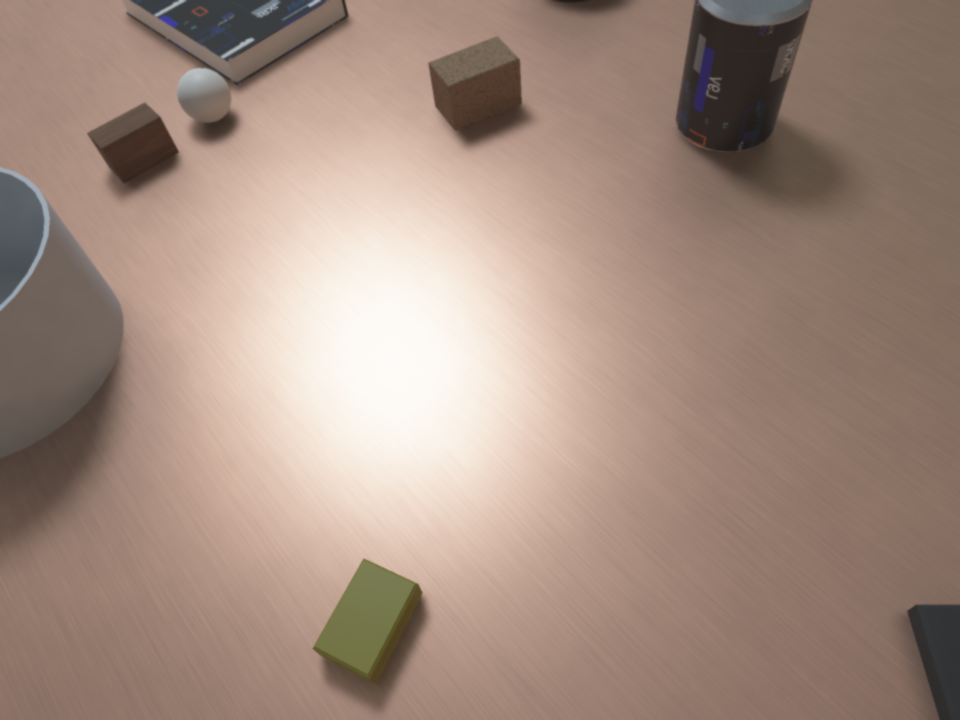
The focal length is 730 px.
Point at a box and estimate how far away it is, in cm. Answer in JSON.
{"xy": [476, 82], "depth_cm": 56.7}
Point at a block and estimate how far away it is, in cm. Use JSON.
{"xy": [133, 142], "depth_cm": 57.6}
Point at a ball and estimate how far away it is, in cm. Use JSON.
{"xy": [204, 95], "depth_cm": 59.4}
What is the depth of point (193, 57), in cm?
68.5
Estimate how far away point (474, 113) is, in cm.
58.8
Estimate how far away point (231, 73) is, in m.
0.65
